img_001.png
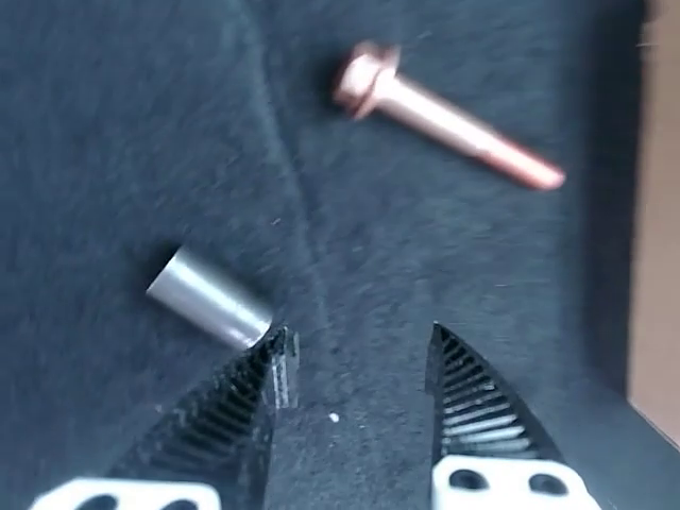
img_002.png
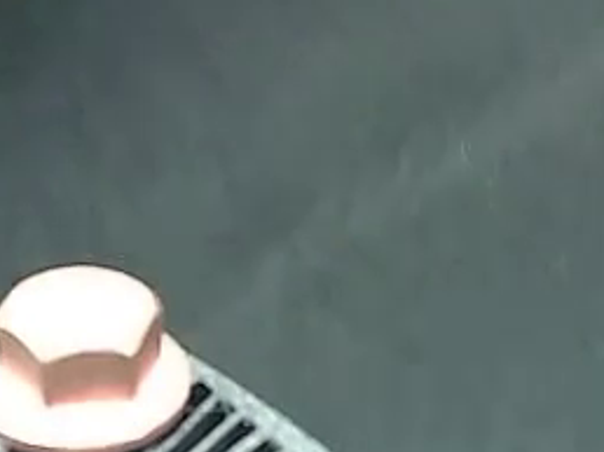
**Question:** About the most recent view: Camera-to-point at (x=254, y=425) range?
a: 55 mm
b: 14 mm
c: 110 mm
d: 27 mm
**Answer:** c: 110 mm

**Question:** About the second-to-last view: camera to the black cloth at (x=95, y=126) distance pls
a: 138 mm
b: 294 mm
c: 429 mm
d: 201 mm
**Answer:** a: 138 mm

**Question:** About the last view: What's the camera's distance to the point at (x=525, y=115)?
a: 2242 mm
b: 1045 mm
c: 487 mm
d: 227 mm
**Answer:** c: 487 mm

